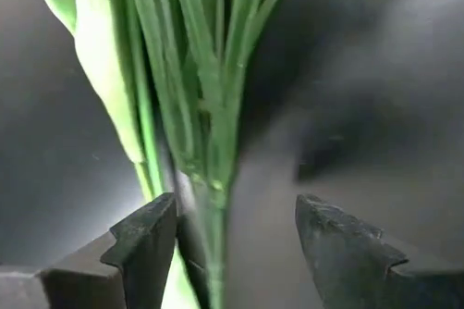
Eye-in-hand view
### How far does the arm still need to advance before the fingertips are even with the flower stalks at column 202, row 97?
1.4 cm

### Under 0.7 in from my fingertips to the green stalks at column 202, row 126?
no

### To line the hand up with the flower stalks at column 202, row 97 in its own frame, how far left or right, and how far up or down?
1.4 cm left, then 3.8 cm up

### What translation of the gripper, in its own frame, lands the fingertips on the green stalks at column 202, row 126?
1.4 cm left, then 2.7 cm up, then 1.5 cm forward

